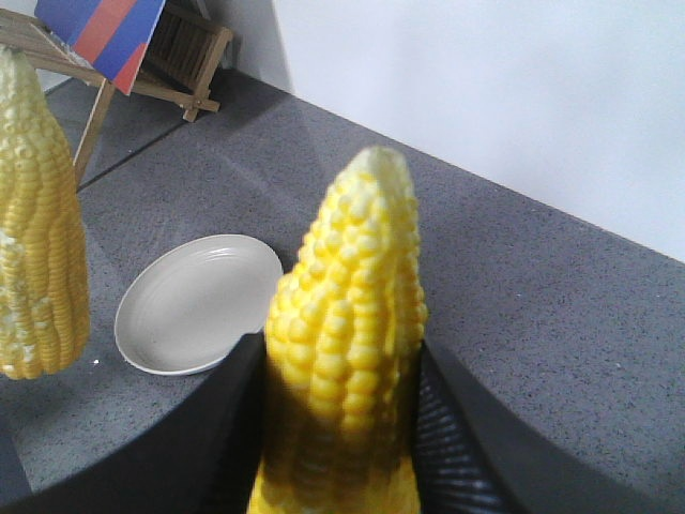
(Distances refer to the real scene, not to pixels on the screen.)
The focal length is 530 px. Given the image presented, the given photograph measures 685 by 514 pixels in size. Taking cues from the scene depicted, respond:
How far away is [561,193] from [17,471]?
2.122 ft

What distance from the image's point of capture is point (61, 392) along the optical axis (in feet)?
1.943

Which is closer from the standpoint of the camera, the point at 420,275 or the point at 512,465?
the point at 512,465

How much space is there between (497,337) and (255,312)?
266 millimetres

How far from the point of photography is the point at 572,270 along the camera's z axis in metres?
0.561

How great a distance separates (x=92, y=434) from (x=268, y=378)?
52.7 centimetres

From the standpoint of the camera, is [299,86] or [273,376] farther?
[299,86]

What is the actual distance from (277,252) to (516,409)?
34.1 cm

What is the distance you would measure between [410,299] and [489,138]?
1.903ft

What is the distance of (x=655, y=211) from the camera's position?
533 millimetres

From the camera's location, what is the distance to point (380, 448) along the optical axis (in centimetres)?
10.5

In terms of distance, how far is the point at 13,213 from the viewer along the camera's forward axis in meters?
0.220

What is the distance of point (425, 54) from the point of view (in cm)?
64.4

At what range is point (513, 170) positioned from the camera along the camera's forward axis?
645 mm

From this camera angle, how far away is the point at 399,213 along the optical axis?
99 millimetres

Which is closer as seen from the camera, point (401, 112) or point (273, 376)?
point (273, 376)

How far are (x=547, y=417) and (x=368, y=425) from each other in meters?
0.417

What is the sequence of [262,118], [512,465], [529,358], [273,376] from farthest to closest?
[262,118], [529,358], [273,376], [512,465]

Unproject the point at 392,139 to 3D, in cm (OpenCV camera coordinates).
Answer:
(7.4, -15.2, 78.9)

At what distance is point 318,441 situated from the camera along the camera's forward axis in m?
0.102

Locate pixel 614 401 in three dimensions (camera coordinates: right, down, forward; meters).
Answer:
(0.234, 0.137, 0.459)

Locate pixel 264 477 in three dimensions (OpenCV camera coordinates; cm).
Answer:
(-1.6, 4.8, 11.0)

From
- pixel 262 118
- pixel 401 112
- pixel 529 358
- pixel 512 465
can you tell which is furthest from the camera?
pixel 262 118
